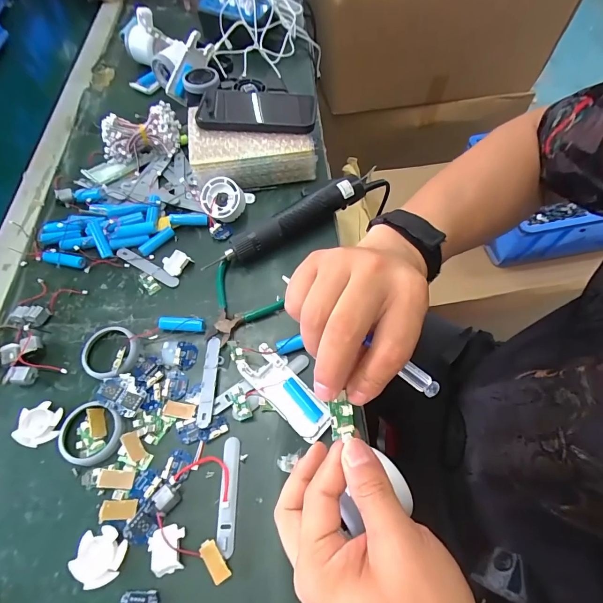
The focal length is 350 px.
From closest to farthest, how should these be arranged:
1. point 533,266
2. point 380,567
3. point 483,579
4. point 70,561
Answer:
point 380,567 → point 483,579 → point 70,561 → point 533,266

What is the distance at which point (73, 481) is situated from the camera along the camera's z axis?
326mm

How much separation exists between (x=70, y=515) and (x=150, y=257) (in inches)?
11.11

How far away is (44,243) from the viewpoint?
449mm

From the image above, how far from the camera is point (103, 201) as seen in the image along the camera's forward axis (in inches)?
18.88

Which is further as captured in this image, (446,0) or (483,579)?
(446,0)

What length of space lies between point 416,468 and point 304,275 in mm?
347

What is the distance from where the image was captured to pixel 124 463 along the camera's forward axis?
33.3cm

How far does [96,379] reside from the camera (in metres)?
0.37

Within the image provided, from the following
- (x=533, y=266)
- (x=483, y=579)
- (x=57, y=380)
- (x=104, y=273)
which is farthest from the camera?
(x=533, y=266)

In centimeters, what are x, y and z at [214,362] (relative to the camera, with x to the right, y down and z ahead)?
(-9.3, 6.5, 37.7)

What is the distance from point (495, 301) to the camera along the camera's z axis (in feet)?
2.60

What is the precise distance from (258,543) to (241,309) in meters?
0.23

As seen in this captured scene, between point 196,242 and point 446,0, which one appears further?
point 446,0

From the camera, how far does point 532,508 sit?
11.45 inches

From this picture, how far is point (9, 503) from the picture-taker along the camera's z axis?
316 mm

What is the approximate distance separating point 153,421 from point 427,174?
2.995 ft

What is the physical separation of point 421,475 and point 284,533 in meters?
0.28

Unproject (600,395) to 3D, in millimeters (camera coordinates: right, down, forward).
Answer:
(191, 60, 224)

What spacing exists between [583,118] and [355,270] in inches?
9.95

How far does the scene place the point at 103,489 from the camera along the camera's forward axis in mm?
321

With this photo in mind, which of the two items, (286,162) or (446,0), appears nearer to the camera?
(286,162)

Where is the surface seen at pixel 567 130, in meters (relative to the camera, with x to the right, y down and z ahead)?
(0.228, -0.147, 0.302)
